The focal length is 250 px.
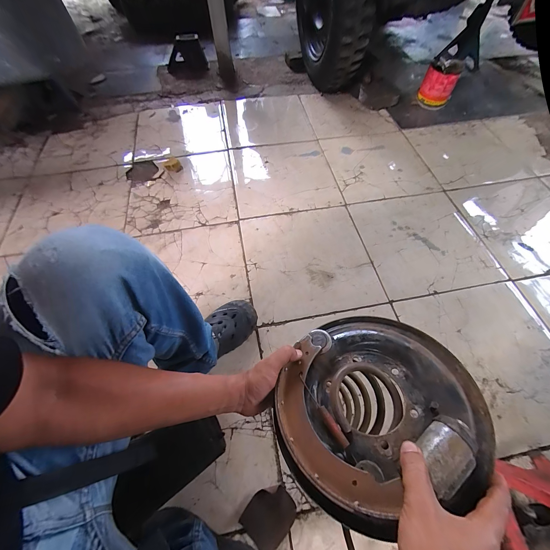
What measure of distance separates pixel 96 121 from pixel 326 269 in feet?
4.124

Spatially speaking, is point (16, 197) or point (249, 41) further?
point (249, 41)

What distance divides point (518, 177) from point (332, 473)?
1.292 meters

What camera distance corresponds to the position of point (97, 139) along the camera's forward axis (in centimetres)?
111.7

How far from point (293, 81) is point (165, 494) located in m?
1.769

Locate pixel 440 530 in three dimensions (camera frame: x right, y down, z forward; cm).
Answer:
(14.1, 21.8, 21.3)

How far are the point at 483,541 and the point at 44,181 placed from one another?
56.09 inches

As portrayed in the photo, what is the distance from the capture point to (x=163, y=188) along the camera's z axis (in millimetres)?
984

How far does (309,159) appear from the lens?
1.068 meters

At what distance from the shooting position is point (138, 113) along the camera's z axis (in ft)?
3.714

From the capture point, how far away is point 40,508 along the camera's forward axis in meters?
0.252

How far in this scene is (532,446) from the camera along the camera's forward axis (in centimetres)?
56.9

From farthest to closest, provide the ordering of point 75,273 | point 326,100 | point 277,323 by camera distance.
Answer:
1. point 326,100
2. point 277,323
3. point 75,273

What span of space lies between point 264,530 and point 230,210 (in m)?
0.876

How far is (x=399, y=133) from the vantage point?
113.3cm

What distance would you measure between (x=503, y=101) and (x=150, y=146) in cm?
166.7

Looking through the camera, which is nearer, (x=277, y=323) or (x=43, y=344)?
(x=43, y=344)

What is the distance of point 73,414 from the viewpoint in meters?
0.257

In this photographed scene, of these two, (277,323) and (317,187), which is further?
(317,187)

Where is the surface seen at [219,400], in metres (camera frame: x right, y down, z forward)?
(-0.074, 0.169, 0.337)

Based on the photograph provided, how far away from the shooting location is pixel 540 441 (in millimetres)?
574

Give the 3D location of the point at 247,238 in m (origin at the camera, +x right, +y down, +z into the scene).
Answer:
(-0.096, -0.128, 0.872)

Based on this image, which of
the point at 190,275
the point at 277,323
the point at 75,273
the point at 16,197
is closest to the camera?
the point at 75,273
